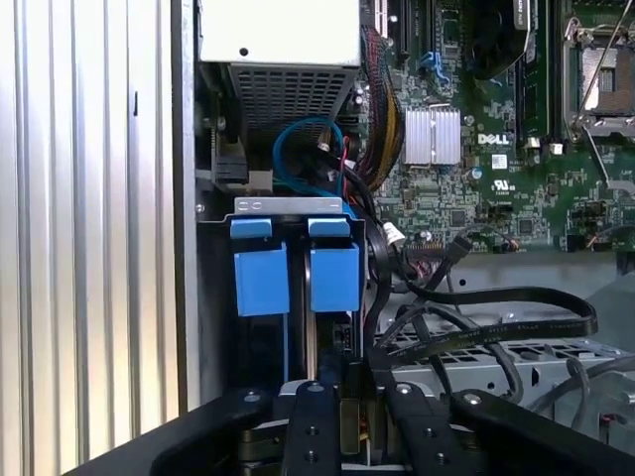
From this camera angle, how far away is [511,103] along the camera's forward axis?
313mm

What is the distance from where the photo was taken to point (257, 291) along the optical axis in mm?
159

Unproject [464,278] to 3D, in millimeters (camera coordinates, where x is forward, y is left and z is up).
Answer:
(326, -122, -30)

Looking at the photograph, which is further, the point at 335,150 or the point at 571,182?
the point at 571,182

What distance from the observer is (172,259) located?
1.007 ft

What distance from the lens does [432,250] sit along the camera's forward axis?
304 millimetres

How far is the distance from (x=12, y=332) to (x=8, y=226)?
80 millimetres

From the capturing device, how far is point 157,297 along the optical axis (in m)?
0.306

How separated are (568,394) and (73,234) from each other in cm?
35.0

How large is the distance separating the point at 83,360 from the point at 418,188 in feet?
0.952

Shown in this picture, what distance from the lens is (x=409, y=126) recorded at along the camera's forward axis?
296 millimetres

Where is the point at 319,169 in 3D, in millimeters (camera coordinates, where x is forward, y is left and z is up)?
(227, -1, 42)

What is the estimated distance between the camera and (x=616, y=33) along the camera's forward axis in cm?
32.0

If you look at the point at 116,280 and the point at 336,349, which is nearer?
the point at 336,349

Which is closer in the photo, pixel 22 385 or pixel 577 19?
pixel 22 385

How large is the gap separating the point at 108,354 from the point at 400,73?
12.32 inches

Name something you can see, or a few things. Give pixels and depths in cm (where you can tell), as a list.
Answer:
- wires (482, 296)
- disk (331, 277): 16.2 cm

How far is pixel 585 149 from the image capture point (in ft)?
1.050
